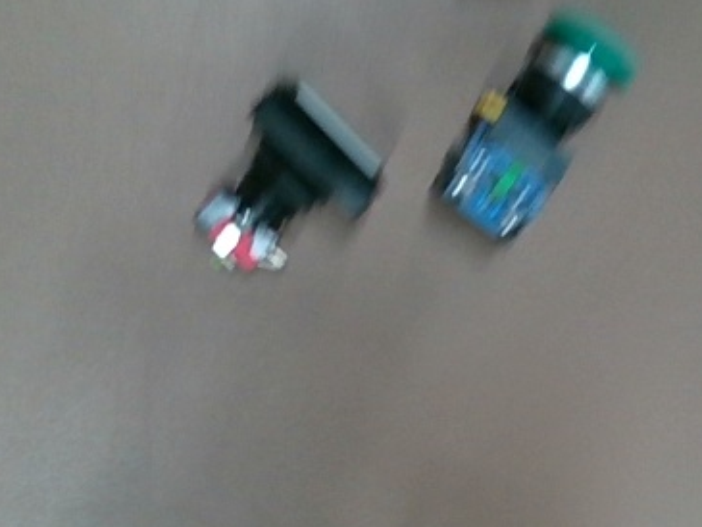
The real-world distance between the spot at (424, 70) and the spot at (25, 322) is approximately 0.170 m.
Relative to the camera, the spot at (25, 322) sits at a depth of 0.277 m.
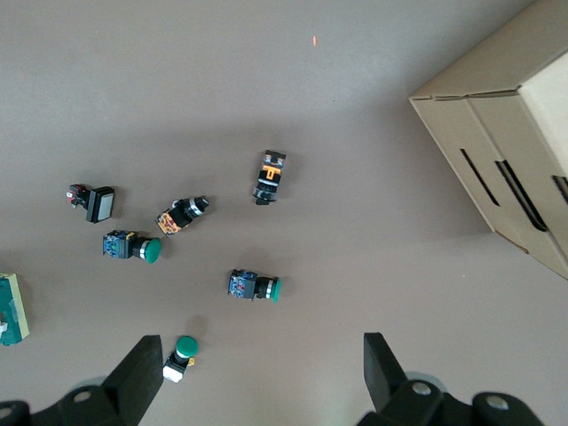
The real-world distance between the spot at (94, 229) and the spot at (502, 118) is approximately 0.553 m.
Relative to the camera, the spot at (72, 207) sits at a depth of 0.528 m.
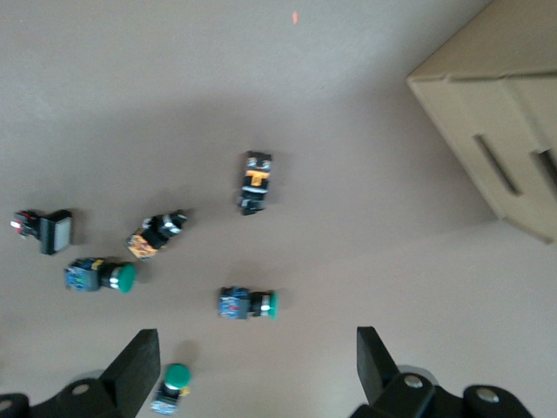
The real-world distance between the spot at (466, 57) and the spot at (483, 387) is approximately 0.300 m.
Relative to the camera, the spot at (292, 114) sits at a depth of 0.401 m.
